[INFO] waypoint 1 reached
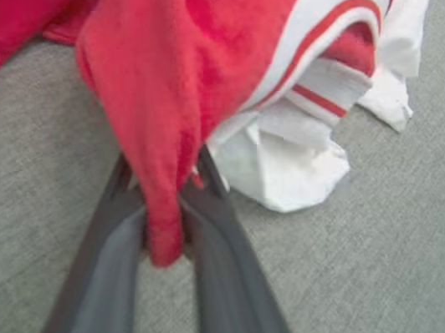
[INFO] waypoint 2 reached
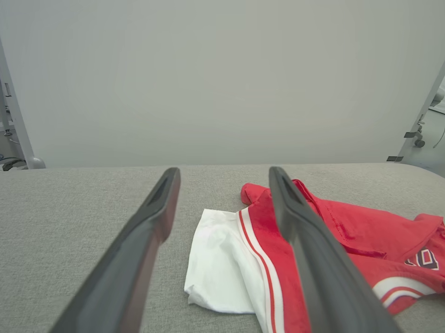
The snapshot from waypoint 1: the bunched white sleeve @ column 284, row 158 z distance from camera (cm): 16.6
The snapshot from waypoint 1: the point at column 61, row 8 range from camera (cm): 14.3
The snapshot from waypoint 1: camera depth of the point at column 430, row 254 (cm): 21.1
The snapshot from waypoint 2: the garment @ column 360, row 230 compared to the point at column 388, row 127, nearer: garment @ column 360, row 230
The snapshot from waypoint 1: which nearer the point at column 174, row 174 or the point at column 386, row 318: point at column 174, row 174
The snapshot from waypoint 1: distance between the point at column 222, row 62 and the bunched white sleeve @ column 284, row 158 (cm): 8.1
